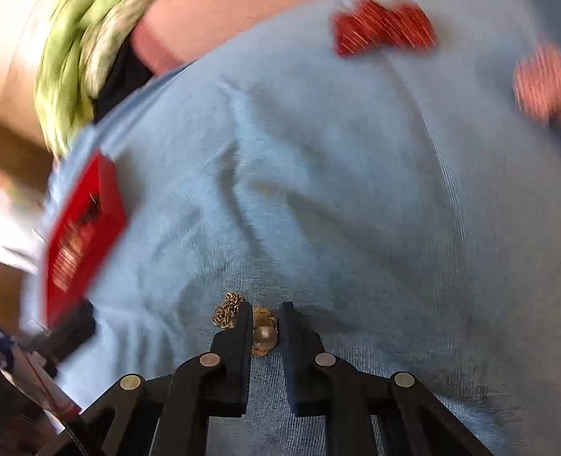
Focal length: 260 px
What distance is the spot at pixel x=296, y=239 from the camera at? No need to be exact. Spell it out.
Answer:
Five inches
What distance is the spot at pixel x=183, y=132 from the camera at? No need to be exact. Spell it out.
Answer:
Eleven inches
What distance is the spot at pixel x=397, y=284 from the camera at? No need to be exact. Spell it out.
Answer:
Four inches
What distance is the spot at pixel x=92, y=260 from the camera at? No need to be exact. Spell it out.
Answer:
Ten inches
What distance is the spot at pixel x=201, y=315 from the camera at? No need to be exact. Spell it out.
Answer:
Six inches
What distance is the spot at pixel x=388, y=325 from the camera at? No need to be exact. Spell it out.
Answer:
Four inches
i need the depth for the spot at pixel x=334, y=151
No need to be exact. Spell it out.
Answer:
Six inches
